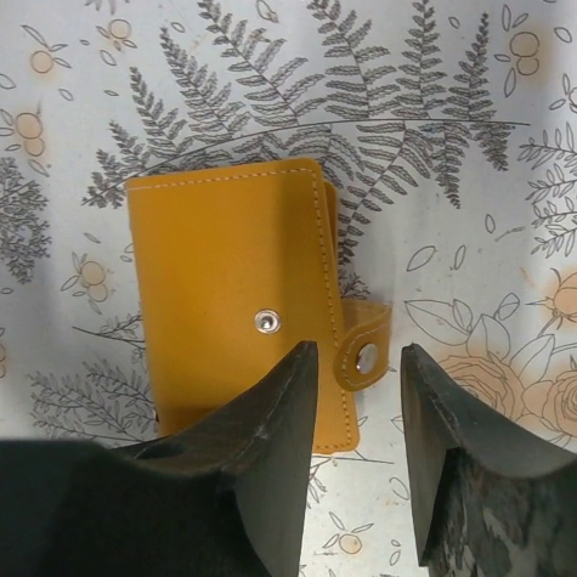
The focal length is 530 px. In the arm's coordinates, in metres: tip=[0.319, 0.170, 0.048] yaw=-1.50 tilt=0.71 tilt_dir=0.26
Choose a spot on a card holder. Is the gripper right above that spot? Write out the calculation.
Card holder: pixel (232, 225)
Where the gripper would land: (374, 327)
Gap right in the image ≈ -0.045 m
Gap up in the image ≈ 0.036 m
Image right, in the arm's axes = (cos(yaw), sin(yaw)) = (cos(-1.50), sin(-1.50)) = (0.071, -0.997)
Image up, in the arm's axes = (-sin(yaw), cos(yaw)) = (0.997, 0.071)
Move = gap right · image right + gap up · image up = -0.045 · (0.071, -0.997) + 0.036 · (0.997, 0.071) = (0.033, 0.047) m
Goal = tip + move = (0.319, 0.170) + (0.033, 0.047) = (0.352, 0.217) m
Length of the move = √(0.033² + 0.047²) = 0.057 m
Lined up (within 0.02 m)? 0.057 ≥ 0.02, so no
